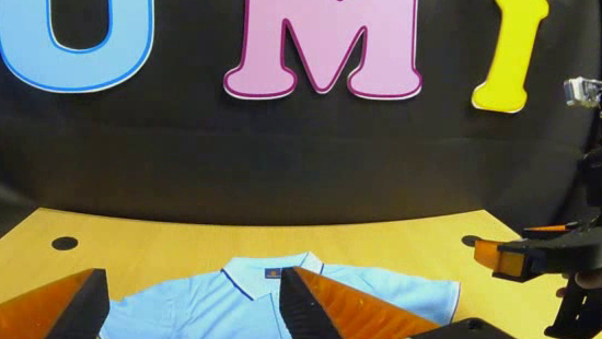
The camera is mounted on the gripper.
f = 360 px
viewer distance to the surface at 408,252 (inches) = 25
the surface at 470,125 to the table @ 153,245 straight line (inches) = 26
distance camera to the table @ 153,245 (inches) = 23
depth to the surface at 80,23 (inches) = 16
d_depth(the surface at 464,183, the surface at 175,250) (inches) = 5
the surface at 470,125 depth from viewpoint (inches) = 25
